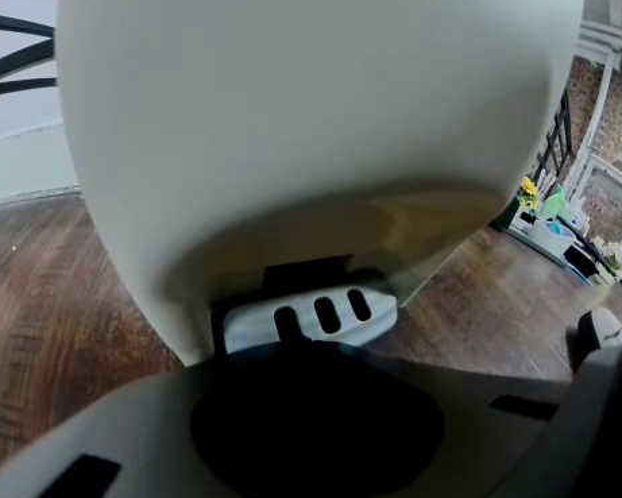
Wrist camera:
Query: Depth to the spot at pixel column 486, row 342, please.
Result: 16.3 cm
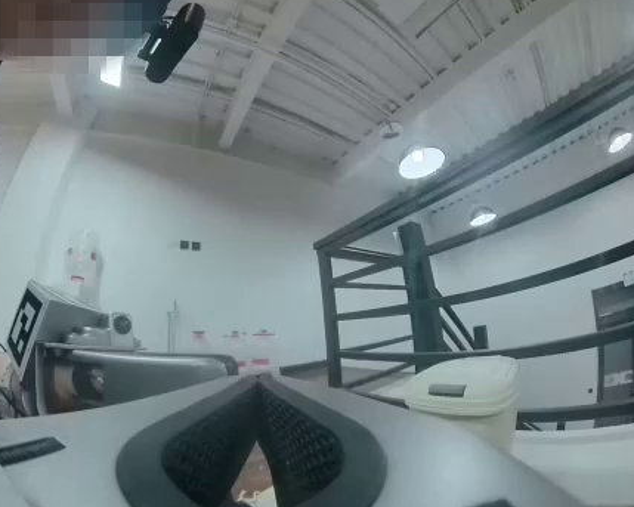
Query: Depth to the spot at pixel column 169, row 325, please.
Result: 183.6 cm
